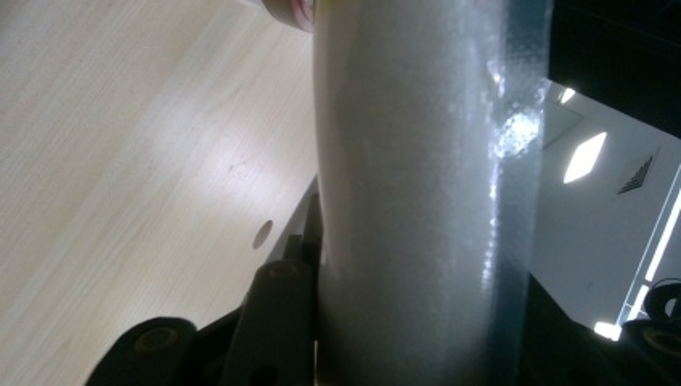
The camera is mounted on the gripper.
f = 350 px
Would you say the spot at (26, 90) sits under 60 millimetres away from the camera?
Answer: No
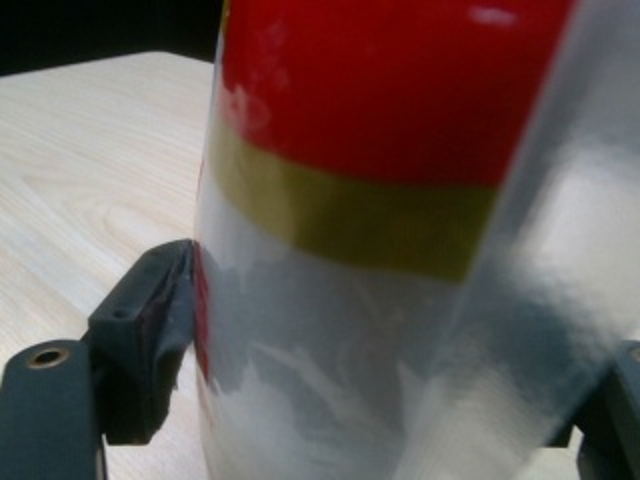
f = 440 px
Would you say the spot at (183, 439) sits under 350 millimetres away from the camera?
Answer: Yes
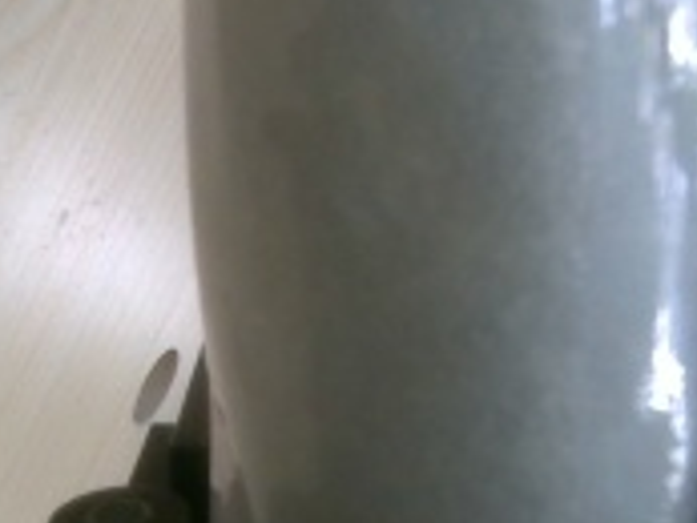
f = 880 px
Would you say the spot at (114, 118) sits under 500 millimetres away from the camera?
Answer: Yes
